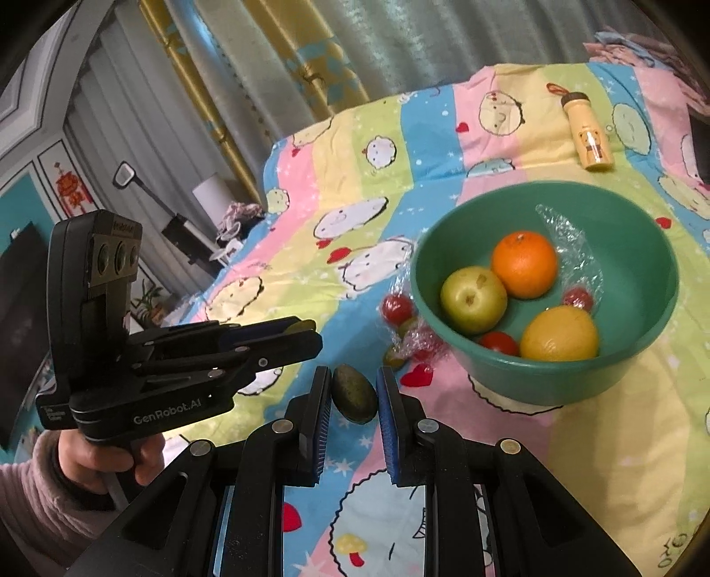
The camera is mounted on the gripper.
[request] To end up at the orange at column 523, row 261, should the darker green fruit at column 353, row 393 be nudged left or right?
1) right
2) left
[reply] 1
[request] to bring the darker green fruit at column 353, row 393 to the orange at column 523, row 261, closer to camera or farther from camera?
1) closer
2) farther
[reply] 2
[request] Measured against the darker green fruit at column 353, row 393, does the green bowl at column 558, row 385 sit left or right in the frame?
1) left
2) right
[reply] 2
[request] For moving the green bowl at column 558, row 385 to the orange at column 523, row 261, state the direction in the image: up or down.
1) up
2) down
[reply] 1
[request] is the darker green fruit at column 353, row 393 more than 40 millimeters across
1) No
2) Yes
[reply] 1
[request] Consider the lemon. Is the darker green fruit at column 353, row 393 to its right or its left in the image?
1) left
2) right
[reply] 1
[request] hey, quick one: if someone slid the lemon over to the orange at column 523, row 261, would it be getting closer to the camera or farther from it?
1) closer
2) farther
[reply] 2
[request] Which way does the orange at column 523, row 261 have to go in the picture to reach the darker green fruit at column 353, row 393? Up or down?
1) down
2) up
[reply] 1
